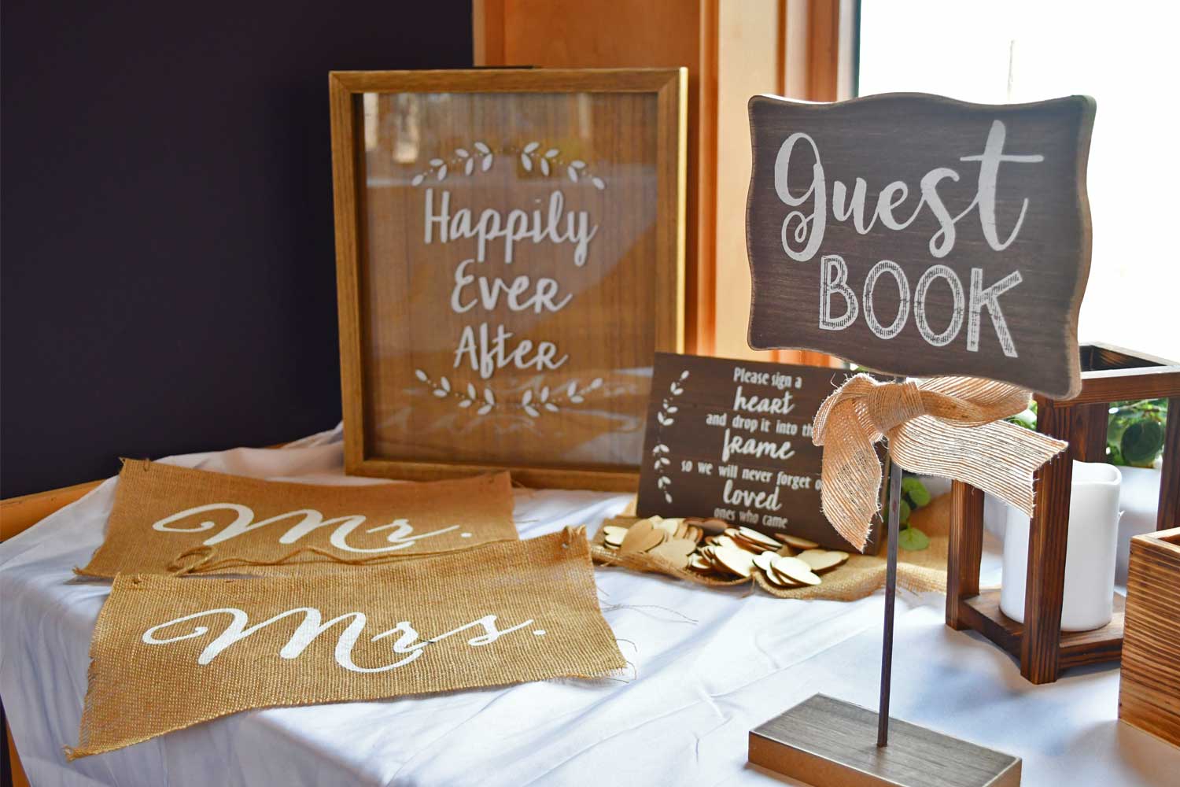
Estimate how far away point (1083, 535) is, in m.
0.846
